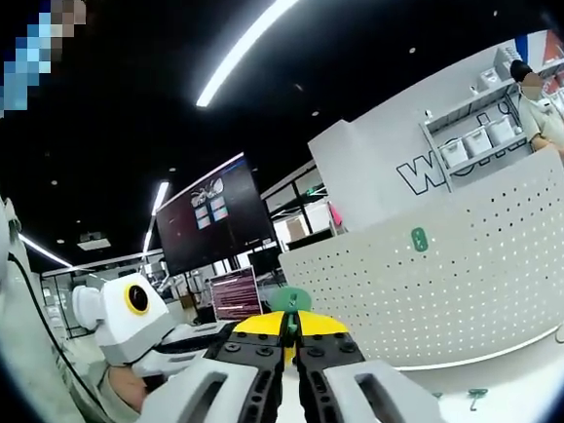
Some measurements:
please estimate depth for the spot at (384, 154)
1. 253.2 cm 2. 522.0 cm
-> 1
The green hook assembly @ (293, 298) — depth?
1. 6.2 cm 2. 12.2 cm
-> 2
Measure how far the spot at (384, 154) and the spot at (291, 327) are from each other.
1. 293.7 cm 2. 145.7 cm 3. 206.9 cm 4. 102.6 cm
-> 1
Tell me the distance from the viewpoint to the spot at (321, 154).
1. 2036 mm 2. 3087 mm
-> 2
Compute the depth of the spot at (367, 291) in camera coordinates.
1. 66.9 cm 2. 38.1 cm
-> 2
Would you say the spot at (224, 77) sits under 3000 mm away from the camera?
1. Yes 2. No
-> 1
